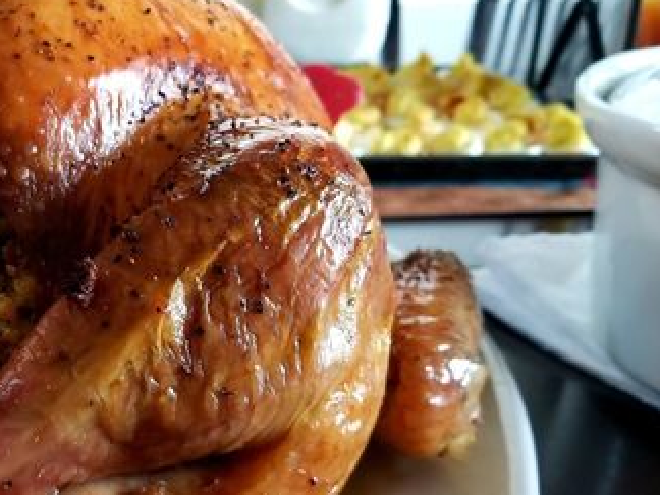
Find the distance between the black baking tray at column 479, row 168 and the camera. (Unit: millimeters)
1696
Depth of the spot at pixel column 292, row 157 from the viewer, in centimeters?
104
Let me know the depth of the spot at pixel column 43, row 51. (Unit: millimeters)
1076
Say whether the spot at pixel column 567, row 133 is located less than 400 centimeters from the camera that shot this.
Yes.
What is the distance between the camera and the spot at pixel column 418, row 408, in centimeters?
112
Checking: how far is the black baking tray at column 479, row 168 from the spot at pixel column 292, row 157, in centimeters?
70
